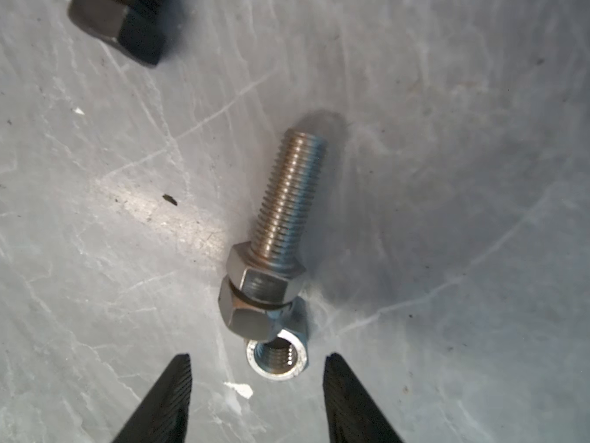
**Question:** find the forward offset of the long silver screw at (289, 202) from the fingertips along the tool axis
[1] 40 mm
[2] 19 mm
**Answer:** 2

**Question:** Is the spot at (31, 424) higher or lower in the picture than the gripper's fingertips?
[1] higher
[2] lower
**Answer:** 2

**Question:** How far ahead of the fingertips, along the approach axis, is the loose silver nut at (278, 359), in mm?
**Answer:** 15 mm.

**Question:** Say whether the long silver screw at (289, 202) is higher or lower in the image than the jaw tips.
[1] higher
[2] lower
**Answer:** 1

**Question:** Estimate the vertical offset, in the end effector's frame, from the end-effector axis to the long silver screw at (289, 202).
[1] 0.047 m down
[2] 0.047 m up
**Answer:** 2

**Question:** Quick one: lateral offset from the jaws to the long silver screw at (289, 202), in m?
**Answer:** 0.011 m right.

